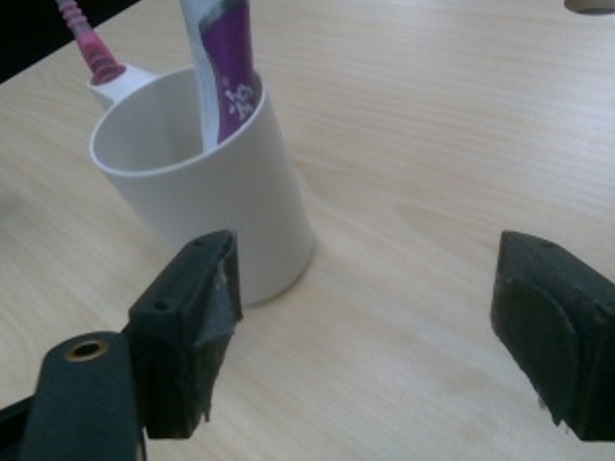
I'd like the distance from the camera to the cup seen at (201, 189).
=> Approximately 168 millimetres
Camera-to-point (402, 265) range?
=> Approximately 223 millimetres
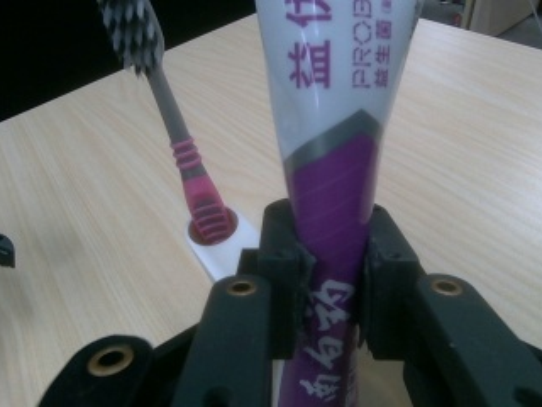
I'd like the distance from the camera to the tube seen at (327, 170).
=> Approximately 77 millimetres
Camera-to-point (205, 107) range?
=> Approximately 387 millimetres
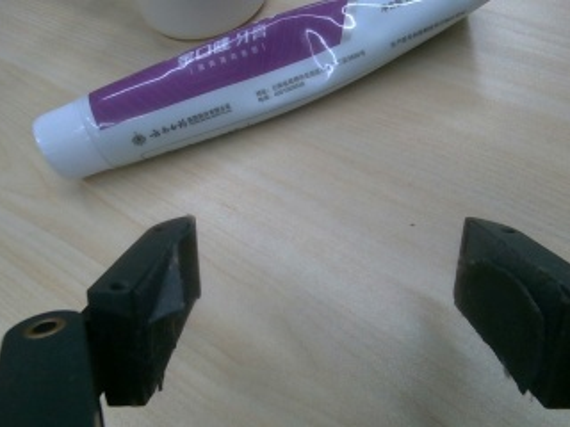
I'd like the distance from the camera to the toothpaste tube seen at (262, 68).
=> Approximately 149 millimetres
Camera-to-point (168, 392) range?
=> Approximately 117 millimetres
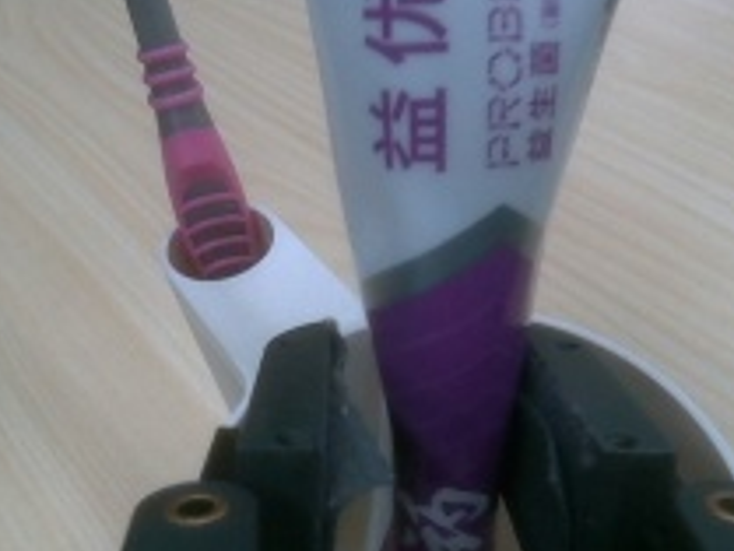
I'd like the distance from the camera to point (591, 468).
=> Approximately 74 millimetres
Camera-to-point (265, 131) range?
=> Approximately 327 millimetres
